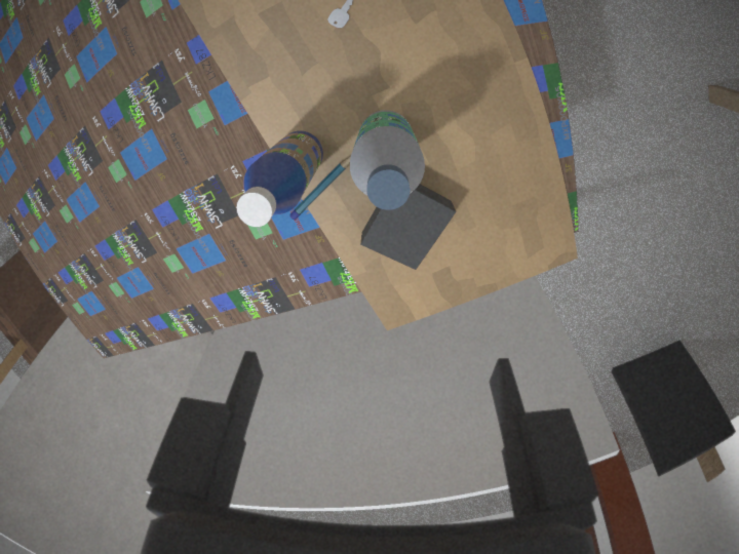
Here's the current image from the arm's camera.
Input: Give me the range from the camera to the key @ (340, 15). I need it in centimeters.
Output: approximately 30.5 cm
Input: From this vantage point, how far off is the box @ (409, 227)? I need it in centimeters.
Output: approximately 41.9 cm
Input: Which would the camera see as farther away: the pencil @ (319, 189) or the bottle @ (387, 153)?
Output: the pencil
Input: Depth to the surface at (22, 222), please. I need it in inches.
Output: approximately 18.1 in
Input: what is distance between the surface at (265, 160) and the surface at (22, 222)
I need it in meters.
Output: approximately 0.669 m
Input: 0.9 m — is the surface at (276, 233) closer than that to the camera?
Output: yes
